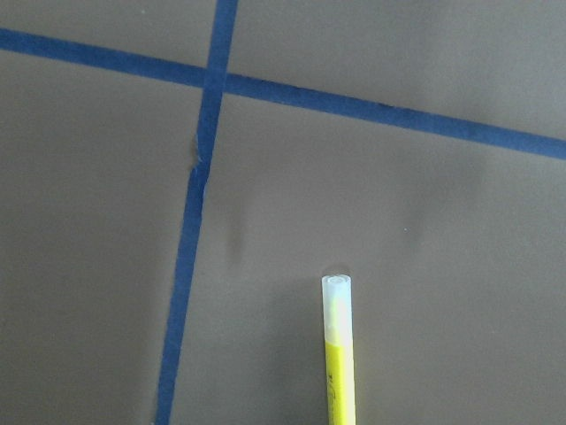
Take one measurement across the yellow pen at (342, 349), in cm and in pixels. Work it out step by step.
Real size ≈ 1.5 cm
Edges: (325, 350), (352, 349)
Apparent size = √((352 - 325)² + (350 - 349)²) = 27 px
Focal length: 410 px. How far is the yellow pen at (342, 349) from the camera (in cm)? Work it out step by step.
Distance = focal length · real size / apparent size = 410 · 1.5 / 27 = 22.8 cm
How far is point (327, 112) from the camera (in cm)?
21.4
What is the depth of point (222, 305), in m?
0.231
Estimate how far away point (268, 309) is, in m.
0.232
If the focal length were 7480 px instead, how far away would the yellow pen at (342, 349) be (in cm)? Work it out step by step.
Distance = focal length · real size / apparent size = 7480 · 1.5 / 27 = 415.6 cm
